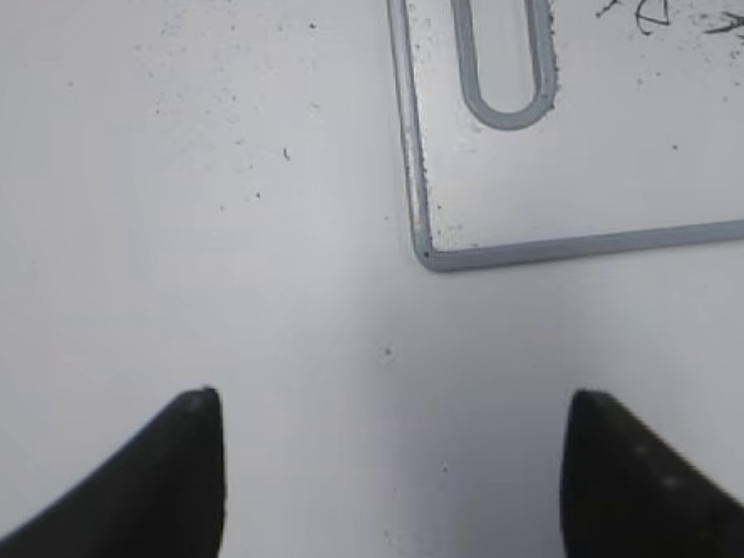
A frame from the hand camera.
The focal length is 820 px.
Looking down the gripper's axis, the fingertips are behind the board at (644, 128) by 24 centimetres.
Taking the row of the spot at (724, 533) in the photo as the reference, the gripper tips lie above it.
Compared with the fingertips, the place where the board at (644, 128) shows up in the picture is higher.
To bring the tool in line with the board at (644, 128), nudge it right.
